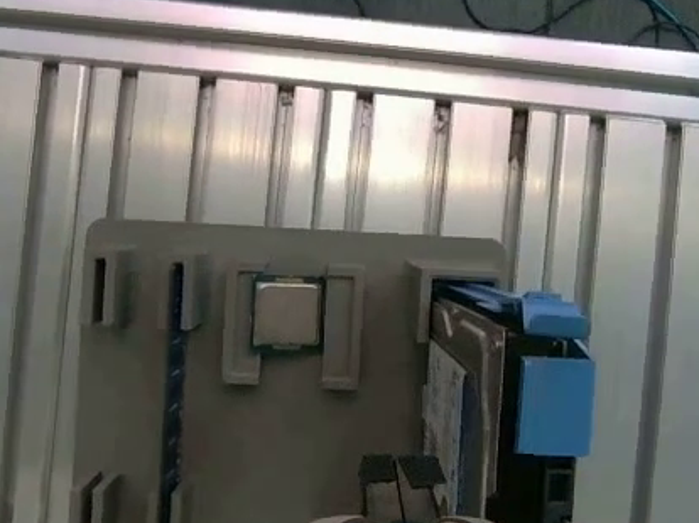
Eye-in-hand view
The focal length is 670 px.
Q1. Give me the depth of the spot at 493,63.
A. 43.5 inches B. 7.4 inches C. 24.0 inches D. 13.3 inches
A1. D.

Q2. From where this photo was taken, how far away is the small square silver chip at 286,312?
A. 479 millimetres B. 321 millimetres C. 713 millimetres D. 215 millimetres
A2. B.

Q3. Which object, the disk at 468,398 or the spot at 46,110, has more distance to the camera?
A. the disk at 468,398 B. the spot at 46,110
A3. B.

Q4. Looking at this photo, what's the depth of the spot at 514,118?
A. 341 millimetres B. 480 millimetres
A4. A.

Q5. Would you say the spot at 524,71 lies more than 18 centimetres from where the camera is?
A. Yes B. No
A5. A.

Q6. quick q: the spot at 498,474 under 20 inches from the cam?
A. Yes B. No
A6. A.

